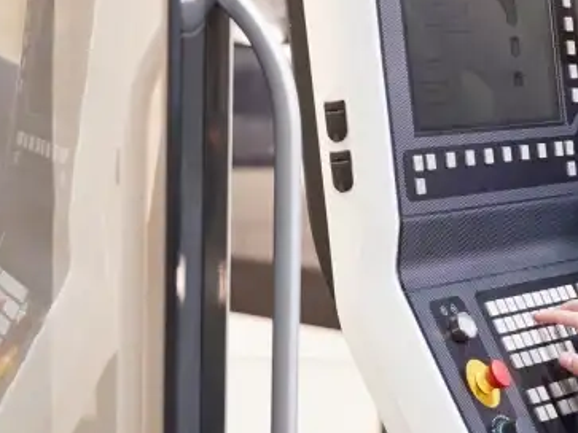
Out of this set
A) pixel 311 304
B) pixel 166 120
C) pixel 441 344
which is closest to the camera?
pixel 166 120

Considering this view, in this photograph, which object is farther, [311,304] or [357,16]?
[311,304]

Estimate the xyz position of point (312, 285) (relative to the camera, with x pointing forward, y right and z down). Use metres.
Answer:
(3.55, 0.05, 0.15)

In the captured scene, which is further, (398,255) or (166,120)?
(398,255)

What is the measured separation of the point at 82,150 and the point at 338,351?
9.34 ft

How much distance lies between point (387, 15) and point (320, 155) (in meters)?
0.11

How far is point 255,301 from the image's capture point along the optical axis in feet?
11.9

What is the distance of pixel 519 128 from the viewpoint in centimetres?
125

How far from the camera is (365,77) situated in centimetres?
111

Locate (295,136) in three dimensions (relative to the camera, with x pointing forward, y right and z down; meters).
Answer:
(1.03, 0.00, -0.05)

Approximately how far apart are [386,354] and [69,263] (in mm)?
369

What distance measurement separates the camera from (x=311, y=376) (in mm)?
3652

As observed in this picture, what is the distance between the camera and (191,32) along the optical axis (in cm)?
103

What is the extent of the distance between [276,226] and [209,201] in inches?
5.1

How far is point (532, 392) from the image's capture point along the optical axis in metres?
1.18

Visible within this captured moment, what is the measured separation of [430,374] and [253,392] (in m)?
2.68

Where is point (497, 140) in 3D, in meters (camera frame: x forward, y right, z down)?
(1.22, 0.16, -0.06)

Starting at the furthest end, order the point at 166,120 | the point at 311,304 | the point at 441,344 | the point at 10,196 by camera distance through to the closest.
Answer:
the point at 311,304, the point at 441,344, the point at 166,120, the point at 10,196

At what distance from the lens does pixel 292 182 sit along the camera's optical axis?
1034mm

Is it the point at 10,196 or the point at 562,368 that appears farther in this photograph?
the point at 562,368

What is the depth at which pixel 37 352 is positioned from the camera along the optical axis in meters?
0.78

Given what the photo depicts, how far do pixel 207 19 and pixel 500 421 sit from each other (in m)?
0.36

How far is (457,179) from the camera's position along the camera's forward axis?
46.5 inches
